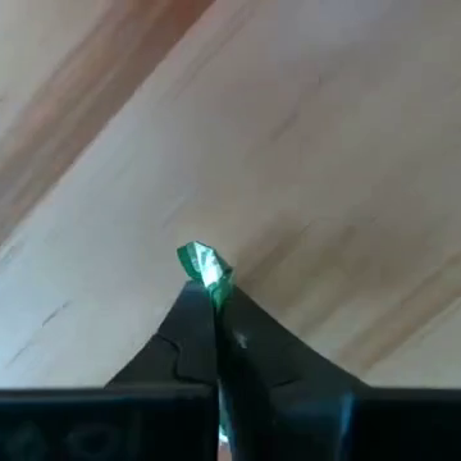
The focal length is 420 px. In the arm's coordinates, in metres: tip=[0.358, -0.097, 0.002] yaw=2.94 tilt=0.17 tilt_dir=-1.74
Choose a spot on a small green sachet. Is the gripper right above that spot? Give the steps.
Small green sachet: pixel (204, 268)
Spot straight below the gripper: (215, 300)
Offset right in the image ≈ -0.003 m
Offset up in the image ≈ 0.011 m
Image right, in the arm's axes = (cos(yaw), sin(yaw)) = (cos(2.94), sin(2.94)) = (-0.980, 0.200)
Image up, in the arm's axes = (-sin(yaw), cos(yaw)) = (-0.200, -0.980)
Move = offset right × image right + offset up × image up = -0.003 × (-0.980, 0.200) + 0.011 × (-0.200, -0.980) = (0.001, -0.011) m
New position = tip + move = (0.358, -0.097) + (0.001, -0.011) = (0.359, -0.108) m
Length of the move = √(0.001² + (-0.011)²) = 0.011 m
Lined up (within 0.02 m)? 0.011 < 0.02, so yes
